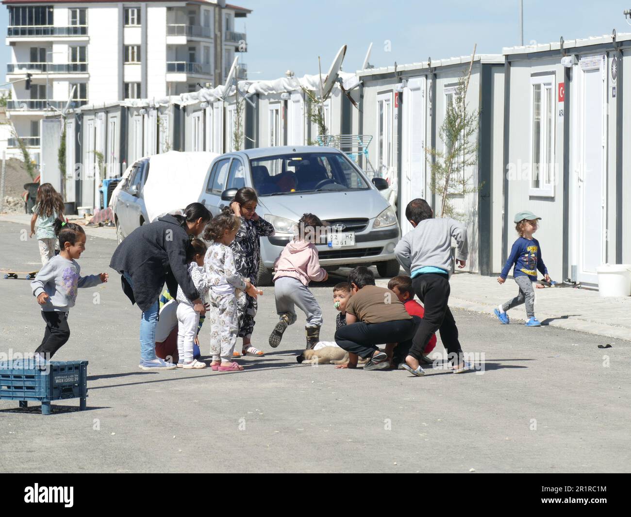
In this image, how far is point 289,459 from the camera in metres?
6.45

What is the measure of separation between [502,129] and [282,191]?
3.85 meters

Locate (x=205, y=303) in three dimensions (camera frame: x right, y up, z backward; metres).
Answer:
(-1.00, -0.41, -10.27)

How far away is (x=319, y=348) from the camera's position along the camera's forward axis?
10.3 meters

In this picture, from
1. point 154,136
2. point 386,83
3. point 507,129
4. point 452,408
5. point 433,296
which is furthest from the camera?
point 154,136

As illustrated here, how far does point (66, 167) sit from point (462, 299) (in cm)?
3314

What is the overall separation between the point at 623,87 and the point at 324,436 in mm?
9736

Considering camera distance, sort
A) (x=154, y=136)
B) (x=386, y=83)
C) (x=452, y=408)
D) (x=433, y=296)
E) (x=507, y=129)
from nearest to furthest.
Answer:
(x=452, y=408)
(x=433, y=296)
(x=507, y=129)
(x=386, y=83)
(x=154, y=136)

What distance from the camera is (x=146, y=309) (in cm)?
973

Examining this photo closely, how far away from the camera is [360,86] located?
23.1m

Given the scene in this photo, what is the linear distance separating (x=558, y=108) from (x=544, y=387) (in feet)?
28.2

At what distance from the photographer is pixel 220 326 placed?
9852 mm

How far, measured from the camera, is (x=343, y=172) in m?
17.7

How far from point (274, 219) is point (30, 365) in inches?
330

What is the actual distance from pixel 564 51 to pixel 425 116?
13.9 ft

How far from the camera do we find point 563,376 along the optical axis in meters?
9.42

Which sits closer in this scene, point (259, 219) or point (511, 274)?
point (259, 219)

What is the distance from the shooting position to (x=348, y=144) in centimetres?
2344

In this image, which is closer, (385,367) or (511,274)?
(385,367)

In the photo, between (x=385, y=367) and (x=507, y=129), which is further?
(x=507, y=129)

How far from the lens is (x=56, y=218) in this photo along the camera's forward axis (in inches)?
664

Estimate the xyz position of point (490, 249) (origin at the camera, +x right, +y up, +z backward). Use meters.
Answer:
(2.86, 0.15, -18.39)

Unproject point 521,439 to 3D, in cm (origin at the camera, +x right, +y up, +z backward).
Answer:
(127, -112, -701)
